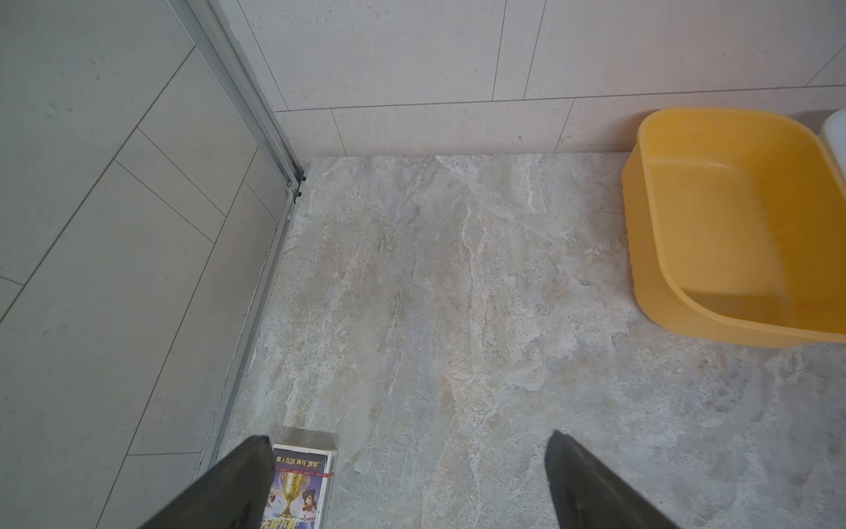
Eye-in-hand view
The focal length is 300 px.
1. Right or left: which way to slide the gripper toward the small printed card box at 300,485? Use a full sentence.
For alignment with the small printed card box at 300,485, the direction of travel is left.
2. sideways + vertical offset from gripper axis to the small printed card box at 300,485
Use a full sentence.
To line the gripper up with the small printed card box at 300,485 in its own frame, it should move 3.8 in to the left and 7.0 in down.
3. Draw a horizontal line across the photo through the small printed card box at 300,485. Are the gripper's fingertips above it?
Yes.
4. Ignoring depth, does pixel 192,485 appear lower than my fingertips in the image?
Yes.
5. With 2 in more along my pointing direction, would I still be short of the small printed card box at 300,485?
Yes.
